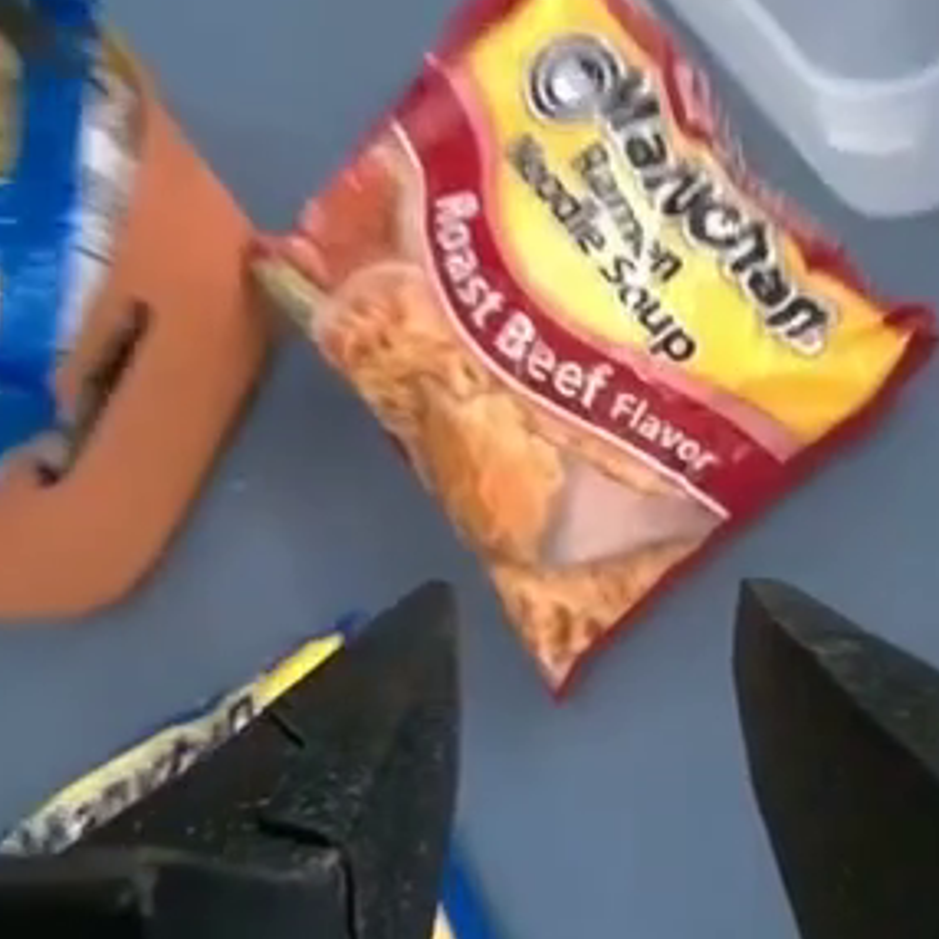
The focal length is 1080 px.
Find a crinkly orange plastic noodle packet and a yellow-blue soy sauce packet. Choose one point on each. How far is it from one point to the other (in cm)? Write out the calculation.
Crinkly orange plastic noodle packet: at (612, 343), depth: about 21.6 cm
Yellow-blue soy sauce packet: at (50, 109), depth: about 21.8 cm
Gap across the image: about 12.4 cm
Depth gap = 21.8 - 21.6 = 0.2 cm
Distance = sqrt(gap across the image^2 + depth gap^2) = sqrt(12.4^2 + 0.2^2) = 12.4 cm
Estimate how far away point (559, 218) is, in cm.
22.7
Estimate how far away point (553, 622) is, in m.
0.228
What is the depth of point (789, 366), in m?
0.210
